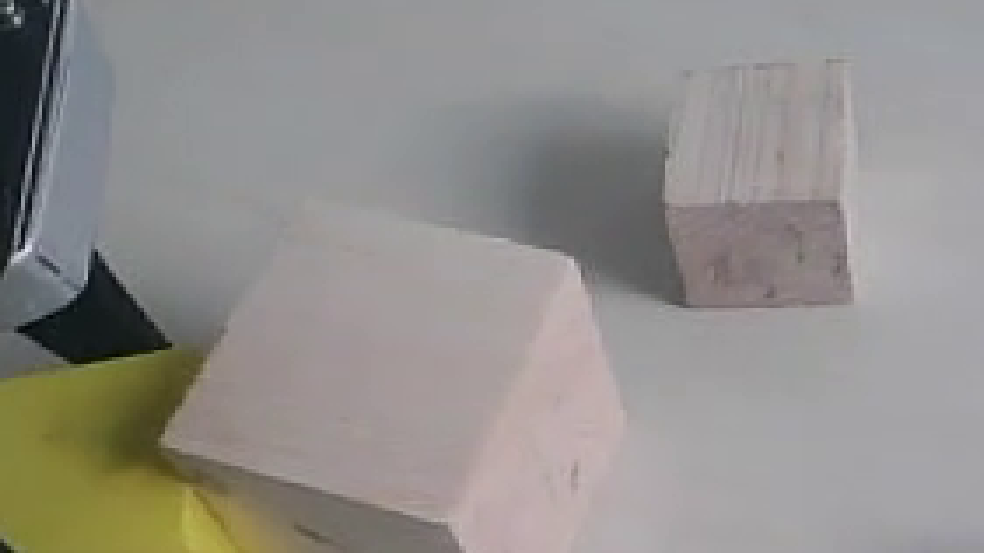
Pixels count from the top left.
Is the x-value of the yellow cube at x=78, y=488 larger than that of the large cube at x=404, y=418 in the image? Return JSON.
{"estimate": "no"}

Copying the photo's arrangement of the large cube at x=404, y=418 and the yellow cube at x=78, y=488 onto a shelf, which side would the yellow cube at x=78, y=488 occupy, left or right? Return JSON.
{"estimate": "left"}

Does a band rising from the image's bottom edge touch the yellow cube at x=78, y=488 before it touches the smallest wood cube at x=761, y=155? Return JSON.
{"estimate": "yes"}

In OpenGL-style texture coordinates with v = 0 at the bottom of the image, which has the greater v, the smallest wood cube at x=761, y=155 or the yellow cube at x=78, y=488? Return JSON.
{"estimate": "the smallest wood cube"}

